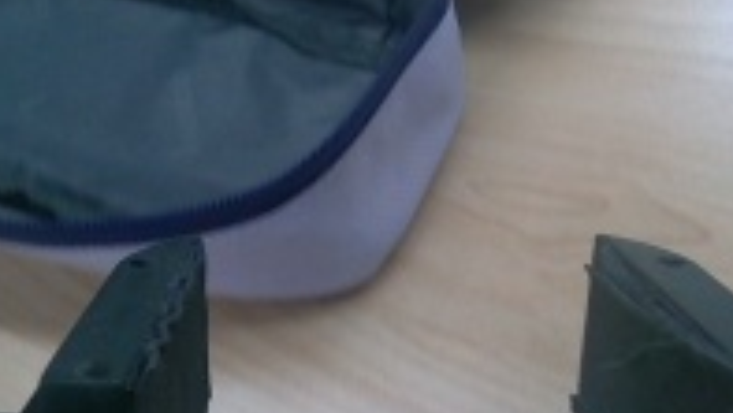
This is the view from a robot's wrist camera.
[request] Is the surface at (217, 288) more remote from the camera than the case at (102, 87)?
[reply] No.
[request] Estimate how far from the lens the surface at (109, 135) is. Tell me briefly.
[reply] 23.8 cm or so.
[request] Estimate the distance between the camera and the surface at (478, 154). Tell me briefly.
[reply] Looks like 23.0 cm.
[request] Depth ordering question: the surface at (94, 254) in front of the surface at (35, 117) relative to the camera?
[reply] Yes.
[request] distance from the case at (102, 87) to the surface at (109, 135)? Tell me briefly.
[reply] Estimated: 2.4 cm.
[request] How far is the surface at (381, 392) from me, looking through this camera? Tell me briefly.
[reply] Somewhere near 18.6 cm.
